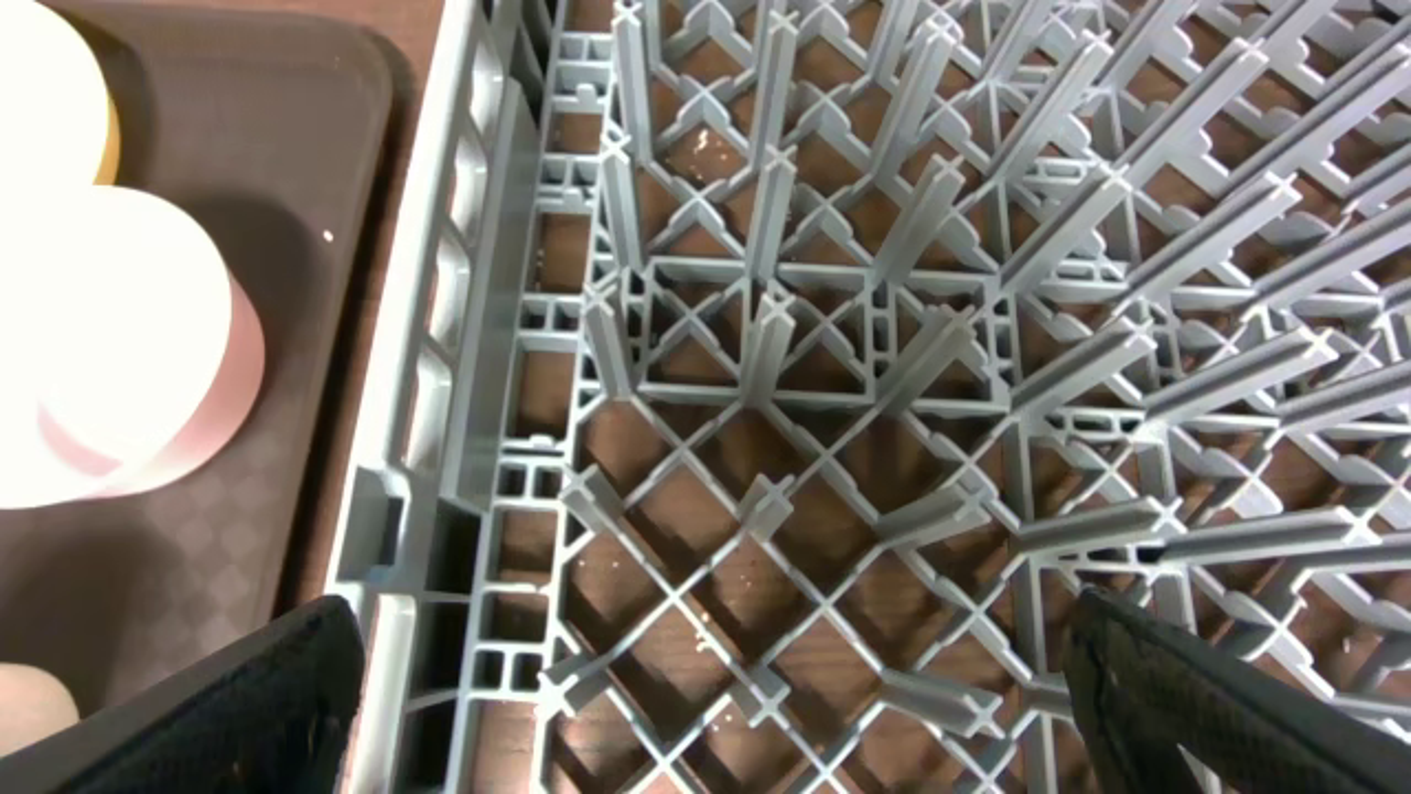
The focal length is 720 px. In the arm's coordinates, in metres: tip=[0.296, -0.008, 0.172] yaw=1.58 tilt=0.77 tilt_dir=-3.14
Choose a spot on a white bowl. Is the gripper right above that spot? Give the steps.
White bowl: pixel (122, 340)
Going straight down, the gripper lands at: (694, 650)
Gap right in the image ~ -0.239 m
Gap up in the image ~ 0.117 m
Image right, in the arm's axes = (cos(yaw), sin(yaw)) = (cos(1.58), sin(1.58)) = (-0.009, 1.000)
Image up, in the arm's axes = (-sin(yaw), cos(yaw)) = (-1.000, -0.009)
Move = gap right * image right + gap up * image up = -0.239 * (-0.009, 1.000) + 0.117 * (-1.000, -0.009) = (-0.115, -0.240) m
Goal = tip + move = (0.296, -0.008) + (-0.115, -0.240) = (0.181, -0.248) m
Distance to move = sqrt((-0.115)**2 + (-0.240)**2) = 0.266 m
Lined up (within 0.02 m)? 0.266 >= 0.02, so no
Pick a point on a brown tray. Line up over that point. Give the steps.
Brown tray: pixel (267, 177)
Going straight down, the gripper lands at: (694, 650)
Gap right in the image ~ -0.198 m
Gap up in the image ~ 0.201 m
Image right, in the arm's axes = (cos(yaw), sin(yaw)) = (cos(1.58), sin(1.58)) = (-0.009, 1.000)
Image up, in the arm's axes = (-sin(yaw), cos(yaw)) = (-1.000, -0.009)
Move = gap right * image right + gap up * image up = -0.198 * (-0.009, 1.000) + 0.201 * (-1.000, -0.009) = (-0.199, -0.200) m
Goal = tip + move = (0.296, -0.008) + (-0.199, -0.200) = (0.097, -0.208) m
Distance to move = sqrt((-0.199)**2 + (-0.200)**2) = 0.282 m
Lined up to begin with (within 0.02 m)? 0.282 >= 0.02, so no
